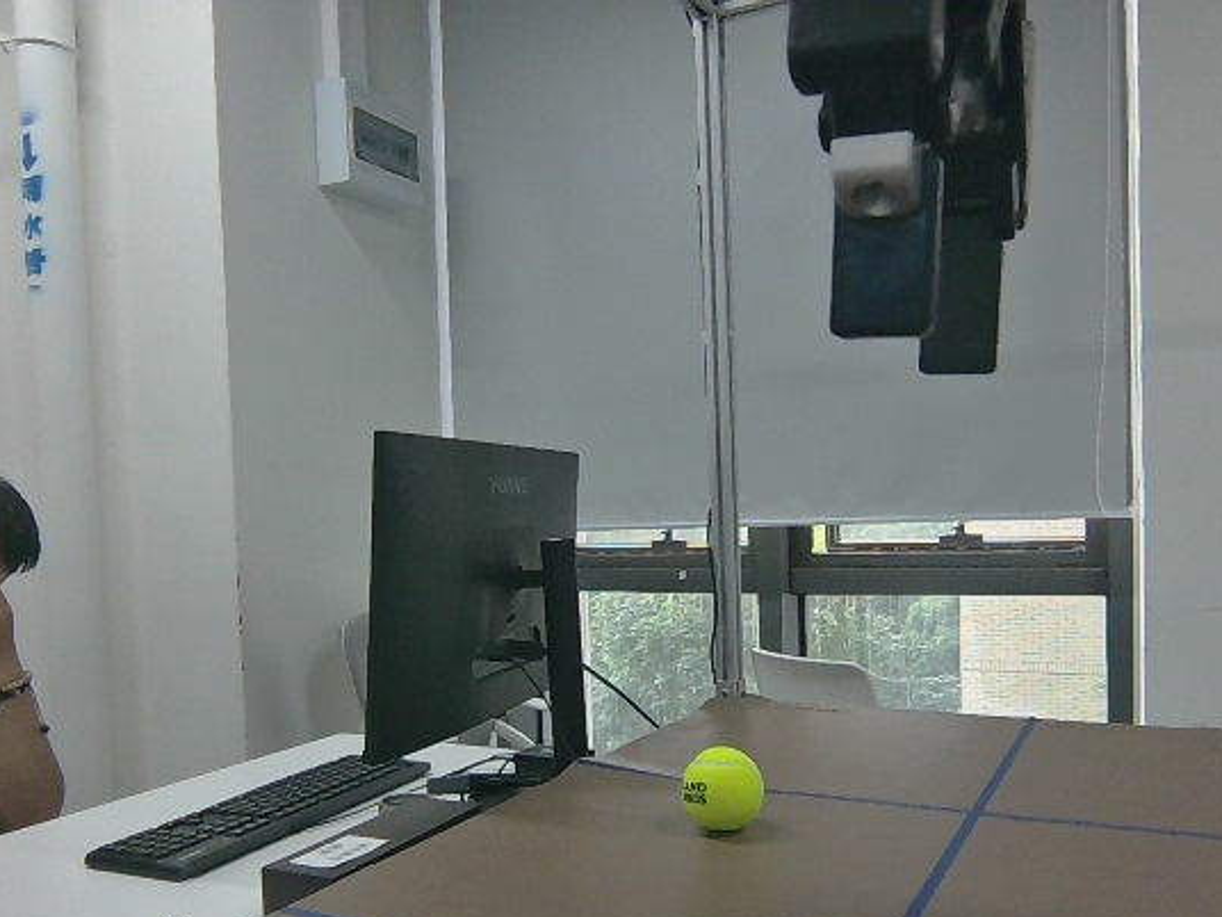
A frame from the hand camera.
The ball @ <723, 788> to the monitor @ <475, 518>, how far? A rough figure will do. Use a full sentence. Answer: Taking depth into account, the ball @ <723, 788> and the monitor @ <475, 518> are 45 cm apart.
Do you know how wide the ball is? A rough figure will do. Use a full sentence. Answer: The real width of the ball is roughly 7 cm.
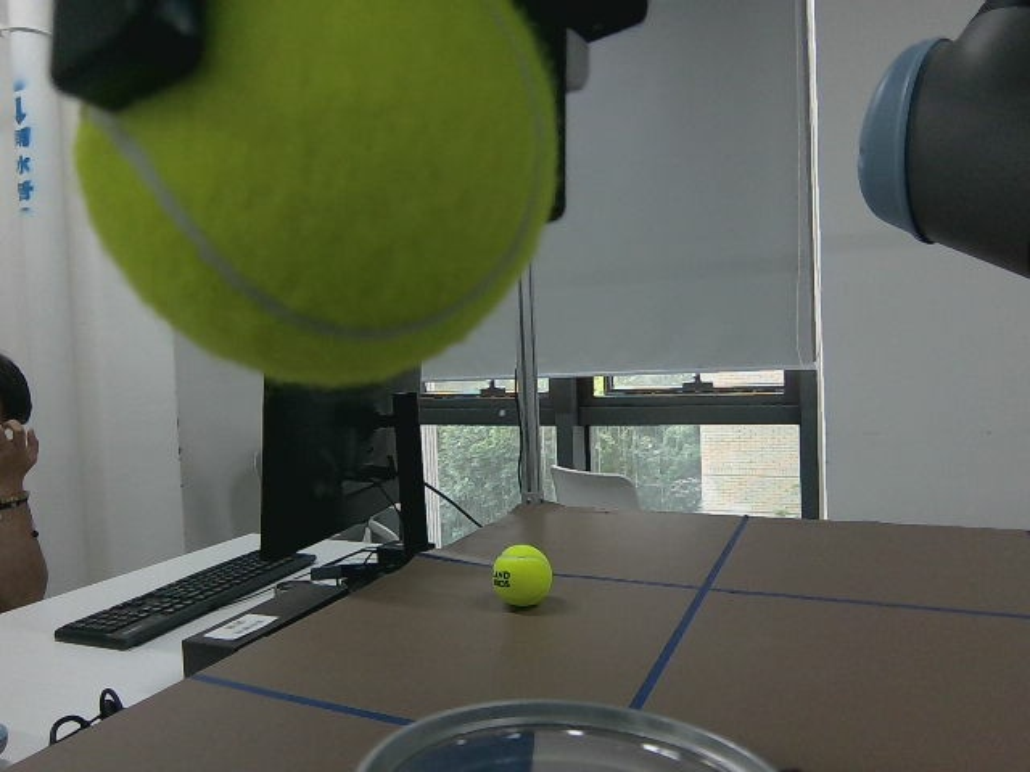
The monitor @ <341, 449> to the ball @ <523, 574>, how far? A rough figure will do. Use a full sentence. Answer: Taking depth into account, the monitor @ <341, 449> and the ball @ <523, 574> are 41 cm apart.
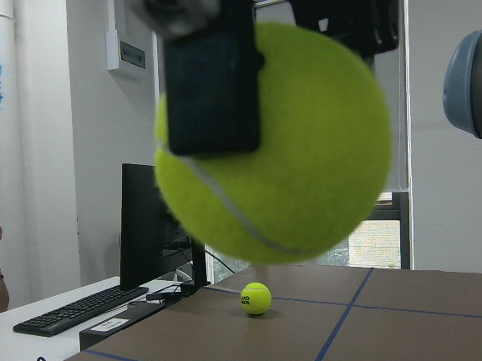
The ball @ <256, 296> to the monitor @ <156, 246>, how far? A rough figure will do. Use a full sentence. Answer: Taking depth into account, the ball @ <256, 296> and the monitor @ <156, 246> are 38 cm apart.
